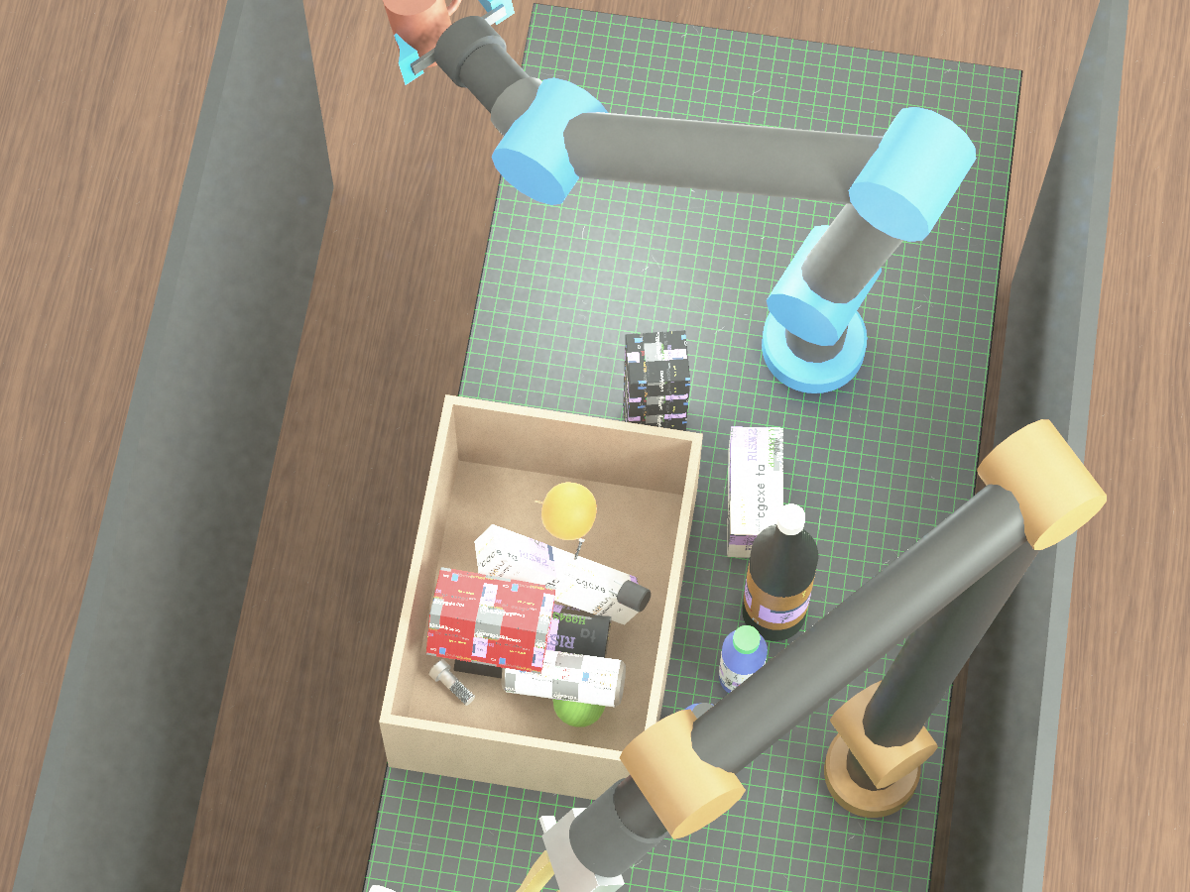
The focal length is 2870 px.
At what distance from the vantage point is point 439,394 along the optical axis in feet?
13.664

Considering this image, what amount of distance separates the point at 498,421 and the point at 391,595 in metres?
0.777

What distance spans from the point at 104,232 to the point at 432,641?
1325 millimetres

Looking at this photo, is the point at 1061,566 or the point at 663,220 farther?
the point at 663,220

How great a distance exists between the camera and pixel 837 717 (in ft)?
10.349

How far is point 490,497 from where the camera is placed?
11.270 feet

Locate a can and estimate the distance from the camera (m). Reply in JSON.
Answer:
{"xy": [571, 679], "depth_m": 3.200}

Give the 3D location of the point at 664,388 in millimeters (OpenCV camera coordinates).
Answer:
(80, -67, 3288)

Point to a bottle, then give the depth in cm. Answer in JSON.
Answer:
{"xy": [780, 576], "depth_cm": 318.7}

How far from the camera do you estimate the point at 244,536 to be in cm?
397.0

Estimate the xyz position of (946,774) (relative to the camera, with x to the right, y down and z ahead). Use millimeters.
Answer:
(484, 452, 3945)

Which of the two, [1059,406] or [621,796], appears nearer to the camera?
[621,796]

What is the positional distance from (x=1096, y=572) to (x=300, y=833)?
1175 millimetres

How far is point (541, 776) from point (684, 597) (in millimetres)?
297

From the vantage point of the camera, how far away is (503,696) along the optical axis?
333.7cm

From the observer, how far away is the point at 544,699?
3336mm

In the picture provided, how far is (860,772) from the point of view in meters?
3.222

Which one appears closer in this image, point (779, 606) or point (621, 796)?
point (621, 796)

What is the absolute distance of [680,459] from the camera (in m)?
3.338
